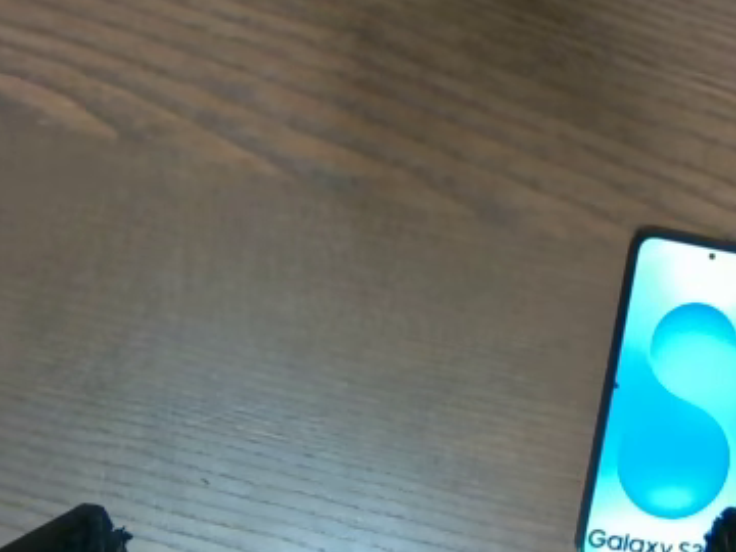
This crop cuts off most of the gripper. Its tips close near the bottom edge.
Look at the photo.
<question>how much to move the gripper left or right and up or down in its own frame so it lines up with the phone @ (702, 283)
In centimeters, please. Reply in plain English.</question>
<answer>To line the gripper up with the phone @ (702, 283) in its own frame, it should move 13.2 cm right and 5.1 cm down.</answer>
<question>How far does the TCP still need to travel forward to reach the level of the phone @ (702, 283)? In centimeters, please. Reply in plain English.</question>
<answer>The remaining forward travel before the fingers are even with the phone @ (702, 283) is 21.2 cm.</answer>
